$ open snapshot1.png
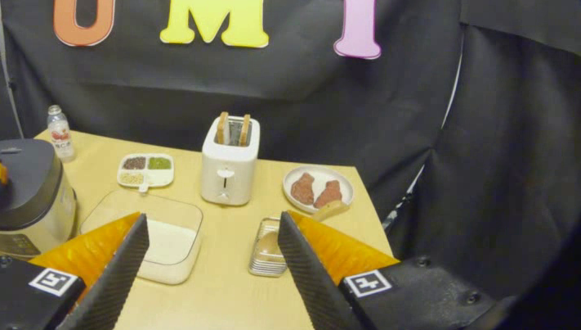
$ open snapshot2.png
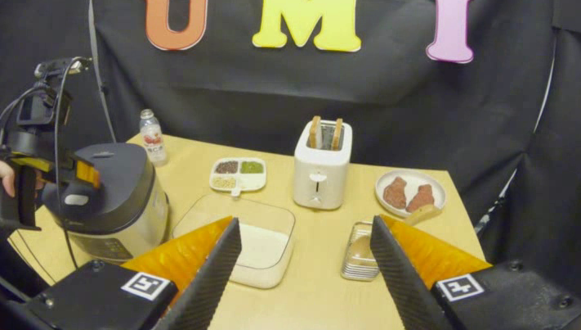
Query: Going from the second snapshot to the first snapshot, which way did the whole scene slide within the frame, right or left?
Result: left
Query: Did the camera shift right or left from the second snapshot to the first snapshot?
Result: right
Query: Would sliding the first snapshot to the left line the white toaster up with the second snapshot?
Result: no
